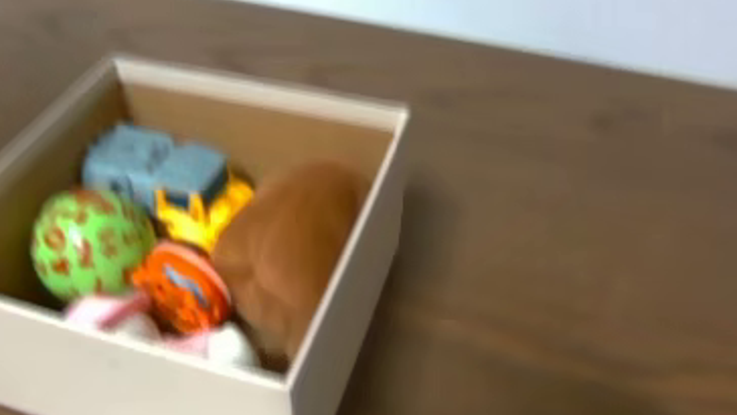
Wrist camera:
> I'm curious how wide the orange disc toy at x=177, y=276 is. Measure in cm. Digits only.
5.1
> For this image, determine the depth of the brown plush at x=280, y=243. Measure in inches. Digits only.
12.6
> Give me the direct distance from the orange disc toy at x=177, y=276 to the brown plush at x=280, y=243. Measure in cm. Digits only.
5.6
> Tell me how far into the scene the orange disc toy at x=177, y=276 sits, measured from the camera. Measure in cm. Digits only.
33.0
